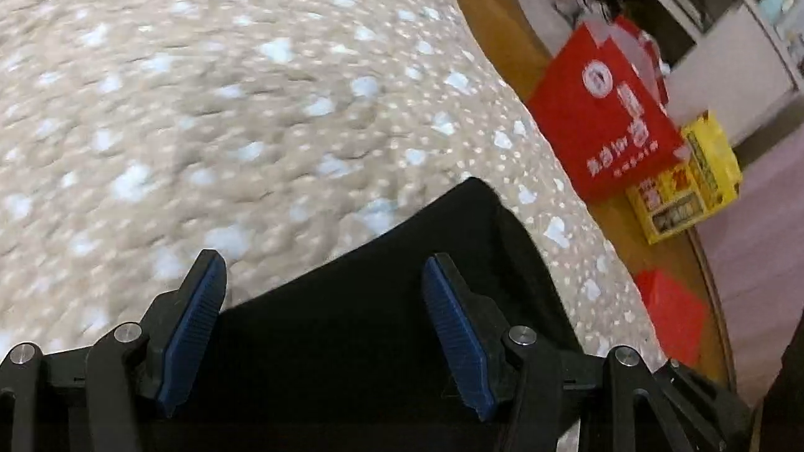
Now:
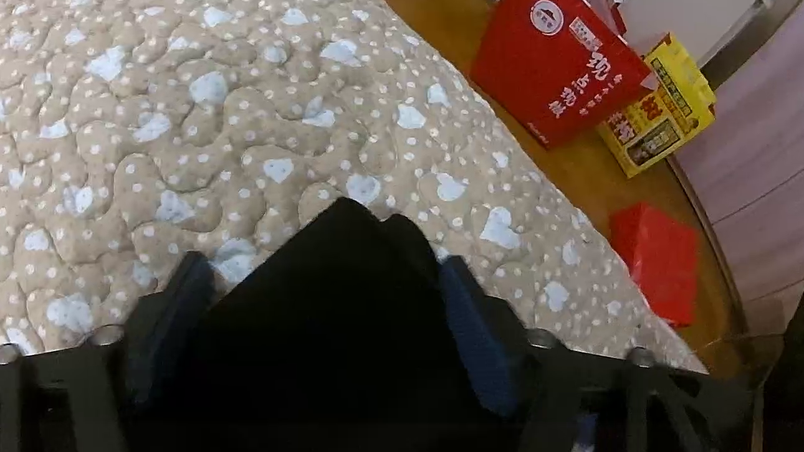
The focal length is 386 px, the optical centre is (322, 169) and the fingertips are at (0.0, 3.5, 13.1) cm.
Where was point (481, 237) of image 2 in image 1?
[544, 234]
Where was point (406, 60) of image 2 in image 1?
[499, 98]
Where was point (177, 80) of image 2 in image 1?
[341, 76]
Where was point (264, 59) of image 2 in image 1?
[406, 75]
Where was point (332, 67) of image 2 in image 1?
[453, 92]
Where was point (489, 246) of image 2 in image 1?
[549, 242]
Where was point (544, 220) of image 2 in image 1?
[587, 235]
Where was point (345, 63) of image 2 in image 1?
[461, 91]
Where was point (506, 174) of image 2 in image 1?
[562, 196]
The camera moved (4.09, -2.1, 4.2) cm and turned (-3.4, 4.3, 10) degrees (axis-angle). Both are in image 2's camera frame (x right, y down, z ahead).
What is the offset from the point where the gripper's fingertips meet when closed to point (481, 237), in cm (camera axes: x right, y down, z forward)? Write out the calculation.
Match in image 1: (544, 234)
Lens distortion: noticeable, but triangulation still works here
Without the rotation = (544, 234) rotated by (3.4, -4.3, -10) degrees = (512, 173)
Parallax in y = 173 - 237 = -64 px
Pixels from centre = 173 - 169 = 4 px
Depth = (focal length * move down - pixels from centre * move ahead) / parallax = (386 * (-2.1) - 4 * 4.2) / (-64) = (-810.6 - 16.8) / (-64) = -827.4 / (-64) = 12.9 cm
Right of the camera: about 5.7 cm
Down from the camera: about 2.4 cm
Offset = (right, down, depth) - fingertips = (5.7, 2.4, 12.9) - (0.0, 3.5, 13.1) = (5.7, -1.1, -0.2) cm
Is that point where the fingertips would close? no
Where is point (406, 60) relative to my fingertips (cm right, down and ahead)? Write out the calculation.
Match in image 1: (499, 98)
Lens distortion: too large to triangulate
Depth by eye: about 17.4 cm
Right of the camera: about 4.0 cm
Down from the camera: about -5.1 cm
Offset = (right, down, depth) - fingertips = (4.0, -5.1, 17.4) - (0.0, 3.5, 13.1) = (4.0, -8.6, 4.3) cm
Is that point where the fingertips would close? no
